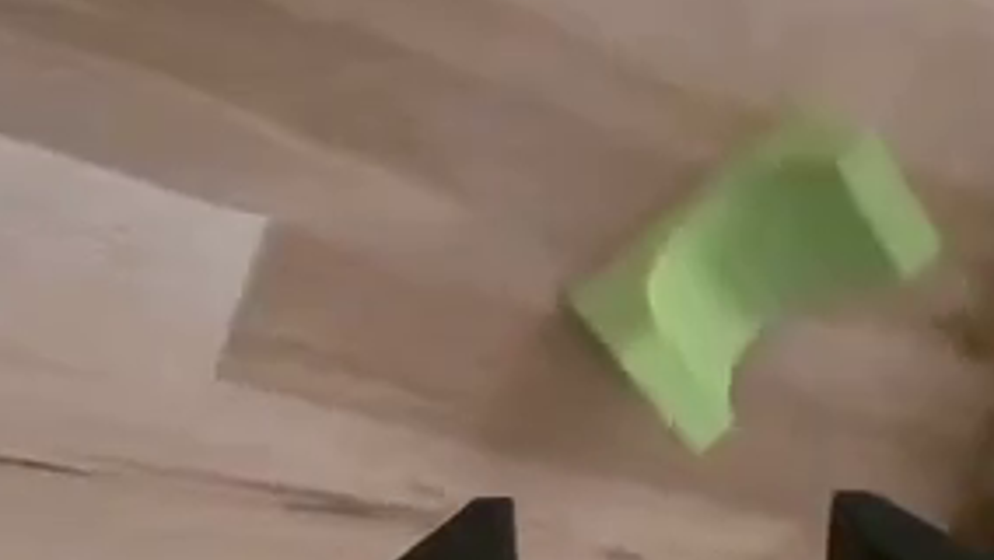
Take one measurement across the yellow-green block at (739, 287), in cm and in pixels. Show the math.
Actual size ≈ 6.2 cm
Edge pixels: (627, 380), (897, 158)
Size in the image = √((897 - 627)² + (380 - 158)²) = 350 px
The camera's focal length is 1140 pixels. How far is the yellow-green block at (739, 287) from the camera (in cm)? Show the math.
Depth = focal length × actual size / size in the image = 1140 × 6.2 / 350 = 20.2 cm
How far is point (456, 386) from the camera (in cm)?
22.4
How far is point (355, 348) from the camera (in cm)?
21.5
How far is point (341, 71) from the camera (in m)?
0.194
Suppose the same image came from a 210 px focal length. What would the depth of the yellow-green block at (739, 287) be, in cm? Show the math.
Depth = focal length × actual size / size in the image = 210 × 6.2 / 350 = 3.7 cm
